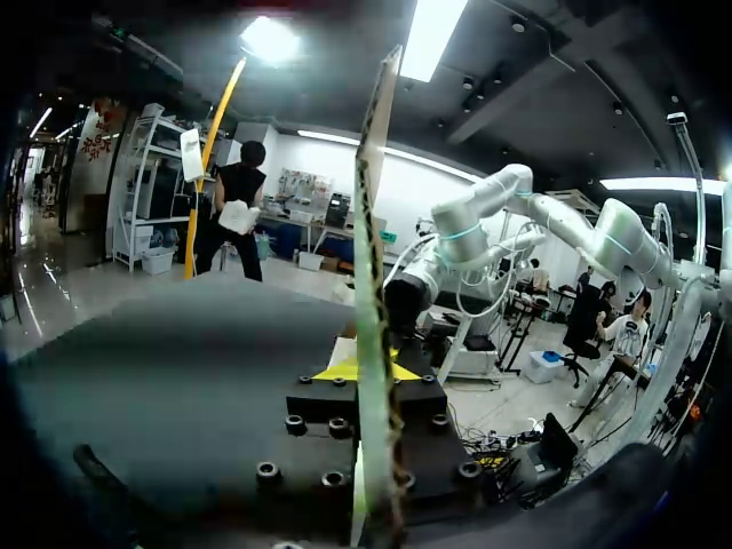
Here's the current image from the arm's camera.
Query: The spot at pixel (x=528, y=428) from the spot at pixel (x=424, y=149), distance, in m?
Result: Looks like 4.71 m.
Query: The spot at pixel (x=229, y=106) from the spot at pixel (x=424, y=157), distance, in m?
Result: Looks like 4.28 m.
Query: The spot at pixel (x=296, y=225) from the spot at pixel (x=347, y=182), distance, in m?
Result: Looks like 1.35 m.
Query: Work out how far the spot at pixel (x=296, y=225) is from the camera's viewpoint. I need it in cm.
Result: Estimated at 434 cm.
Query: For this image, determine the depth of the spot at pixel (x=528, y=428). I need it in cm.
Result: The depth is 115 cm.
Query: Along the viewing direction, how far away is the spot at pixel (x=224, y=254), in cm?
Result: 199 cm.
